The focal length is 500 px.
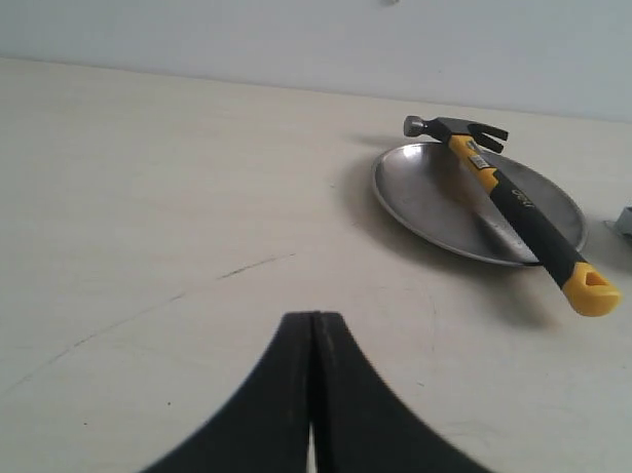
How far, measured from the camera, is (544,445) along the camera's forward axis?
30.1 centimetres

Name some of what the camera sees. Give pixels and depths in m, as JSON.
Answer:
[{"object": "plate", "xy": [425, 196], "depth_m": 0.494}, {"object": "hammer", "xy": [518, 210], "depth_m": 0.426}]

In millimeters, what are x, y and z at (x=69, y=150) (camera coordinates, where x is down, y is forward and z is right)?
(-82, 475, -232)

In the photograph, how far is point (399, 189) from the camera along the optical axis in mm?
490

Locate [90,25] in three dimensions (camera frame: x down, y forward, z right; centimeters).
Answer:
(-25.8, 60.8, -27.4)

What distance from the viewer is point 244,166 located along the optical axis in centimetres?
49.5

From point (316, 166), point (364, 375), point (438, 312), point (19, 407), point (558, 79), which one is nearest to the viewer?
point (364, 375)

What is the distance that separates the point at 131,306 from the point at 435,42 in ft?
1.68

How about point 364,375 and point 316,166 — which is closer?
point 364,375

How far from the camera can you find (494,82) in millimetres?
689

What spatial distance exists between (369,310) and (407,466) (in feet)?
1.00

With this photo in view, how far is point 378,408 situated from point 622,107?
0.80 m

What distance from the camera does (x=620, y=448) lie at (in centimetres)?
30.7

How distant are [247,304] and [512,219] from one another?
234 millimetres

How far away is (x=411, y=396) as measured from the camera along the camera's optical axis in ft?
1.03

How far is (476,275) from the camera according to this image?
0.41 m

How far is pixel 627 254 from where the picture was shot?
0.47m

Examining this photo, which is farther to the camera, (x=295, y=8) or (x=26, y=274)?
(x=295, y=8)
